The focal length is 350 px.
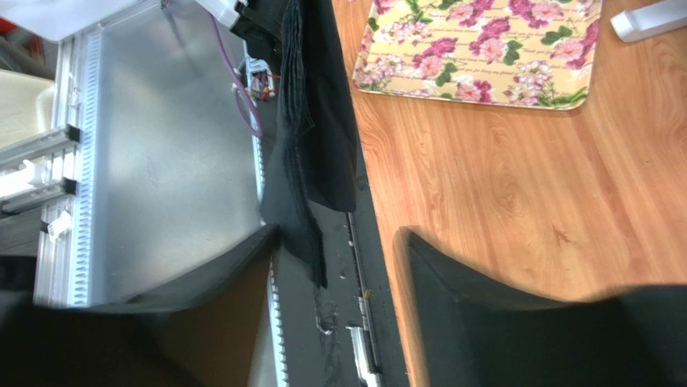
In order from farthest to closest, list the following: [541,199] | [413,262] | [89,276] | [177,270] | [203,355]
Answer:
[89,276]
[177,270]
[541,199]
[413,262]
[203,355]

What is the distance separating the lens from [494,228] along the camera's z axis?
1.351 ft

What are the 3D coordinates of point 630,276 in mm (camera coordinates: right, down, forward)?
(306, 88, 360)

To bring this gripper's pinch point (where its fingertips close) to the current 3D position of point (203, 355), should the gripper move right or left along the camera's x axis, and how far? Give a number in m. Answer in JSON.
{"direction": "left", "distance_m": 0.027}

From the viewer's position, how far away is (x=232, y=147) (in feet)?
1.83

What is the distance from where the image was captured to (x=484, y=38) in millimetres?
468

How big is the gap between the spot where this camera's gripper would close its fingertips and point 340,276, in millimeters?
317

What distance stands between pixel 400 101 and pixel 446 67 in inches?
3.01

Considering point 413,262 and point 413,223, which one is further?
point 413,223

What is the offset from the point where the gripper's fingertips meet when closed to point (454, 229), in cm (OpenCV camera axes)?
(14.3, 2.8, 27.6)

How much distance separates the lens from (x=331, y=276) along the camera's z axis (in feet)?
1.49

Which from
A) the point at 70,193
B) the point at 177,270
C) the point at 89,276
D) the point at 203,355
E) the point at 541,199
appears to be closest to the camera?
the point at 203,355

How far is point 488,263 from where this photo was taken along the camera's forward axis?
0.41 metres

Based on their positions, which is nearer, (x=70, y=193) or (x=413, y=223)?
(x=413, y=223)

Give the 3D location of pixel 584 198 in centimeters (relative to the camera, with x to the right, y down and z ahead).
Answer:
(27.9, 0.7, 39.0)

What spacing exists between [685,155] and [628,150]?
0.163 ft

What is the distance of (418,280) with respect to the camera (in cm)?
11.0

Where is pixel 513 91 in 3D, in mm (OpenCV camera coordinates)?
(223, -128, 440)

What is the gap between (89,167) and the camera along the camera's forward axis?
0.65 meters

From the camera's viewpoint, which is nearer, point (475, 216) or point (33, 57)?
point (475, 216)

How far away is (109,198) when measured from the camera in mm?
617

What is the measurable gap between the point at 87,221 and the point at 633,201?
0.81 metres

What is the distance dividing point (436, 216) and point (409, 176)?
0.06 meters

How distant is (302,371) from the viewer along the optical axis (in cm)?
43.4

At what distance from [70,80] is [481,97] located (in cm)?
82.0

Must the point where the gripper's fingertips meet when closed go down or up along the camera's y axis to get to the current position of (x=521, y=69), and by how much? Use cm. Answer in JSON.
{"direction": "up", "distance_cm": 17.5}

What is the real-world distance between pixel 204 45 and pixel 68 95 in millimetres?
339
